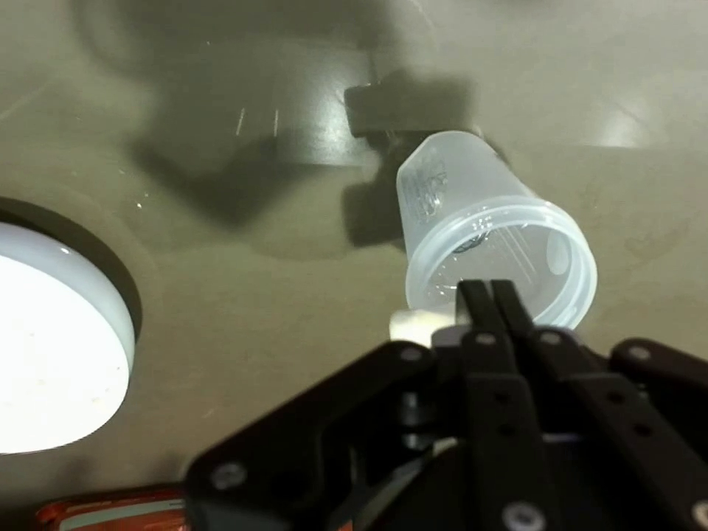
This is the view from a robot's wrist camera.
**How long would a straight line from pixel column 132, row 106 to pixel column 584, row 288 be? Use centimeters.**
~27.0 centimeters

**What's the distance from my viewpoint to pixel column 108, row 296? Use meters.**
~0.341 meters

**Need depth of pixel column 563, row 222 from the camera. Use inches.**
~9.5 inches

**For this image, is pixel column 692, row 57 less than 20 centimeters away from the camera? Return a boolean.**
False

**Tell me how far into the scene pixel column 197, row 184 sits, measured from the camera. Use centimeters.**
~35.3 centimeters

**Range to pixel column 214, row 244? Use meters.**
~0.378 meters

